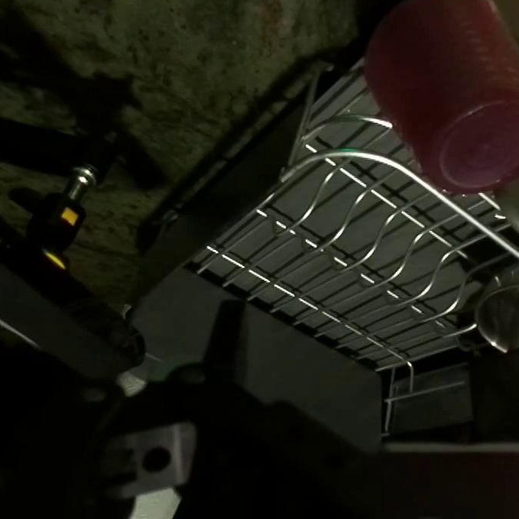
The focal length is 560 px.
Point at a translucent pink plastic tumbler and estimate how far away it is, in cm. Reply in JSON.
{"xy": [448, 78], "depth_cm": 24.2}
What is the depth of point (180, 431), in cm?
11.6
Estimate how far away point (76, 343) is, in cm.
33.9
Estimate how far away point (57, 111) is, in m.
0.506
